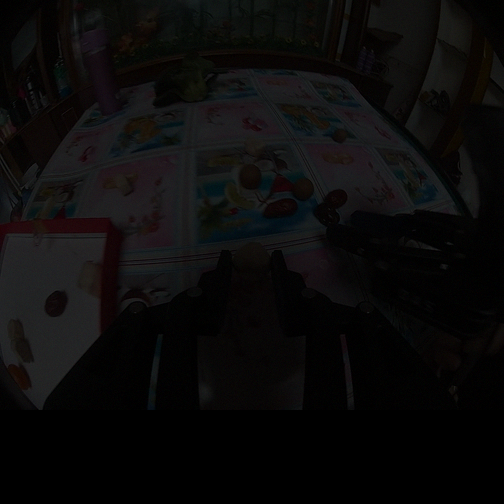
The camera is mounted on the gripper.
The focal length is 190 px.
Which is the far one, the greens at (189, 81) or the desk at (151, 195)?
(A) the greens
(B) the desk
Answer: A
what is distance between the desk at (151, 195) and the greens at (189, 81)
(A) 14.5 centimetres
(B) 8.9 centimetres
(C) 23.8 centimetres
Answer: C
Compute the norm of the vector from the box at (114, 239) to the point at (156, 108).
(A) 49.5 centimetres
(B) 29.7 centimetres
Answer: B
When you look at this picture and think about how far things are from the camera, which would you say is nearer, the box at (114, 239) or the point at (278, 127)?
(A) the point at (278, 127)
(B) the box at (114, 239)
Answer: B
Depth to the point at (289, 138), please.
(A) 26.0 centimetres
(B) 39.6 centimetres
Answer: A
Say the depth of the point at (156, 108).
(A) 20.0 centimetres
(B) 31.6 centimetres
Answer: B
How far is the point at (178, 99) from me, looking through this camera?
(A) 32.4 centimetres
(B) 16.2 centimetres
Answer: A
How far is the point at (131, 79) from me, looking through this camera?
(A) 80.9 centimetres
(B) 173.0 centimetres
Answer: A
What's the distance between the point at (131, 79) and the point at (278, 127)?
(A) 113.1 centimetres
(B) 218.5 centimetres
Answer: A
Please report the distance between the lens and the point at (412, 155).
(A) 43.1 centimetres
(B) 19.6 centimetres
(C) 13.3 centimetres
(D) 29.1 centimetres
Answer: D
